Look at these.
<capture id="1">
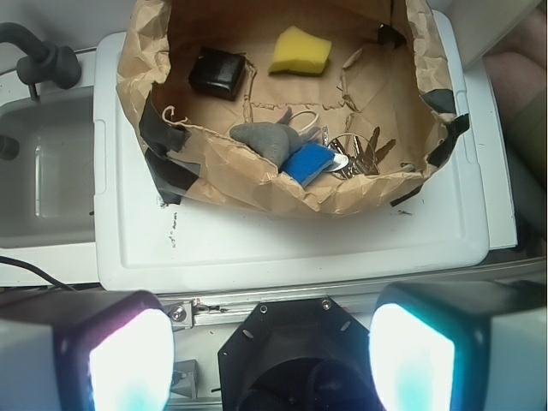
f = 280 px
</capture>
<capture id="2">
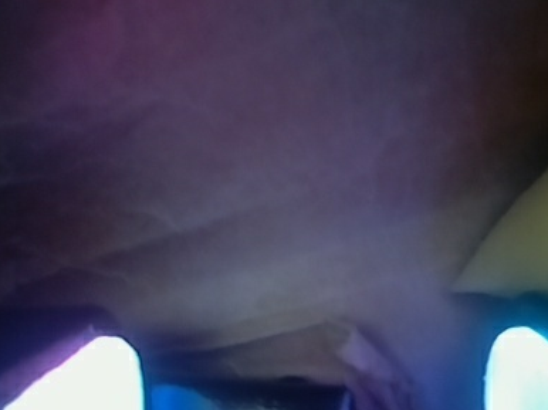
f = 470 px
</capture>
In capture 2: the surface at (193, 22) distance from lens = 8.9 cm.
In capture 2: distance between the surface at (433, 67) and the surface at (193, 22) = 4.8 cm.
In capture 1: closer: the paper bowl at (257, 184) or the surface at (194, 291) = The paper bowl at (257, 184).
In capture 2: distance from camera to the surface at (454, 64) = 8.8 cm.
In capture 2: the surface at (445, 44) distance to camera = 8.8 cm.
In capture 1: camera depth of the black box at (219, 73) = 28.4 cm.
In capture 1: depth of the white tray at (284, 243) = 28.9 cm.
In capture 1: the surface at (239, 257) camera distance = 28.9 cm.
